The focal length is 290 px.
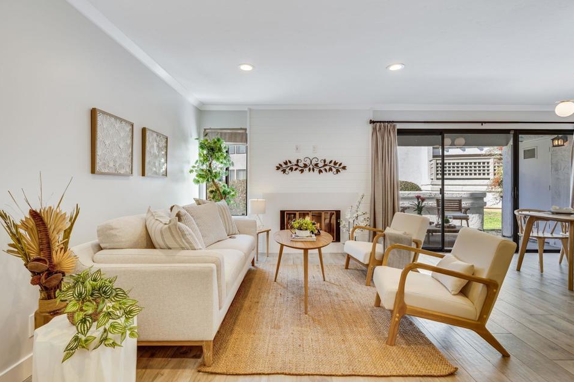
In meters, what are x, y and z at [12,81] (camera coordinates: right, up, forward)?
(-1.55, 0.62, 1.63)

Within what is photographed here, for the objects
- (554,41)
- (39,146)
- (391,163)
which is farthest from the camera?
(391,163)

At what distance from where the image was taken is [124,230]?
209 centimetres

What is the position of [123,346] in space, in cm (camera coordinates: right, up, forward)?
(-76, -72, 136)

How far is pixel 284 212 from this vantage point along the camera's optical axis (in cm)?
495

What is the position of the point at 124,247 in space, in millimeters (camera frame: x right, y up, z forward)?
(-1148, -397, 2049)

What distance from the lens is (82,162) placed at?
2.20 m

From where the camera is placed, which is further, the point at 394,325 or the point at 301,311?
the point at 301,311

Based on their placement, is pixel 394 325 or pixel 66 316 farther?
pixel 394 325

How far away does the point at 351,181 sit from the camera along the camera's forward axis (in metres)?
5.01

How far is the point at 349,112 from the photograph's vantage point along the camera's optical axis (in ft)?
16.4

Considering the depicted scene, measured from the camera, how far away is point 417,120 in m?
4.99

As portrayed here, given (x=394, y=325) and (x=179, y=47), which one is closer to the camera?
(x=394, y=325)

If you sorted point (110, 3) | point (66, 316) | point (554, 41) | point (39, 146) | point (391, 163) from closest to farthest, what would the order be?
point (66, 316) < point (39, 146) < point (110, 3) < point (554, 41) < point (391, 163)

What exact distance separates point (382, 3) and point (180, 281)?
2404mm

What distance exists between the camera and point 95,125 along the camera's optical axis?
2294 millimetres

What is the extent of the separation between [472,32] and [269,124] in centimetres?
313

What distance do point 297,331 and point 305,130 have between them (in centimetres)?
348

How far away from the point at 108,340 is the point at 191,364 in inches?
31.3

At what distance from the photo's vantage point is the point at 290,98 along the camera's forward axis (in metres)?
4.54

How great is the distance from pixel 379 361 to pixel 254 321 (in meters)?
1.03

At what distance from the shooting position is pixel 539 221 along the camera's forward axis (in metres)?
4.95

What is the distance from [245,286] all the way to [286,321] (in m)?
0.92
